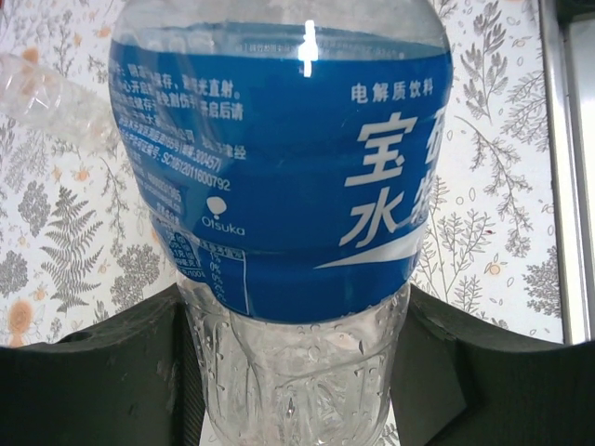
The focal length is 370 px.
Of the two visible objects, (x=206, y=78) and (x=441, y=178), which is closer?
(x=206, y=78)

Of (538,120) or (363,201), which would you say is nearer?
(363,201)

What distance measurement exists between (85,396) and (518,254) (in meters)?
0.315

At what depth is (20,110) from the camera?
50.9cm

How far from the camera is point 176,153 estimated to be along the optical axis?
6.1cm

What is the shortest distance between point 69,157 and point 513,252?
0.509m

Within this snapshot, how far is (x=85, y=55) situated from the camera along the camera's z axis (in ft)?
1.586

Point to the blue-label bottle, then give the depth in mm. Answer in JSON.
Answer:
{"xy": [280, 177], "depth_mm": 57}

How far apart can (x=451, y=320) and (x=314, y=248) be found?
0.144 ft

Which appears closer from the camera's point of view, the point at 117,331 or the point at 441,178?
the point at 117,331

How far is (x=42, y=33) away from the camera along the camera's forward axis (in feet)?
1.703

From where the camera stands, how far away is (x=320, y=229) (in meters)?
0.062

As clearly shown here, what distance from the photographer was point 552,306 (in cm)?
27.7

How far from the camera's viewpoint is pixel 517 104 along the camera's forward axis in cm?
30.6

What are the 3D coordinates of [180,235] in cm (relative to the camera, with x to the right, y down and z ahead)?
(-2.2, 0.2, 7.1)

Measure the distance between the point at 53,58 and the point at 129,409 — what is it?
594 mm

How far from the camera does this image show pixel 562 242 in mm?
281

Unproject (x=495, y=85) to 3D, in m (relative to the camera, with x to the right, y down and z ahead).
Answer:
(0.176, -0.121, 0.314)
